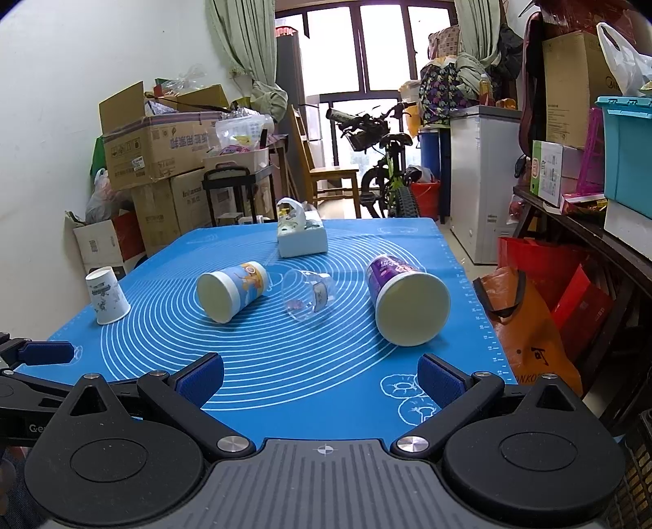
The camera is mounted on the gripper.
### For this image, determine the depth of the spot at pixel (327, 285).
About 359 millimetres.

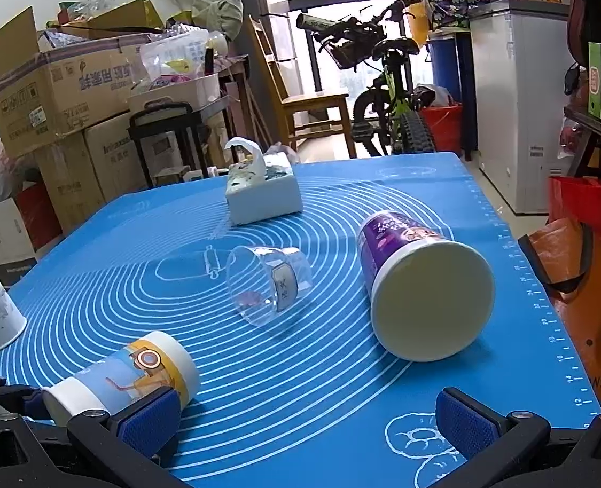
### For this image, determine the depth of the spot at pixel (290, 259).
About 291 millimetres.

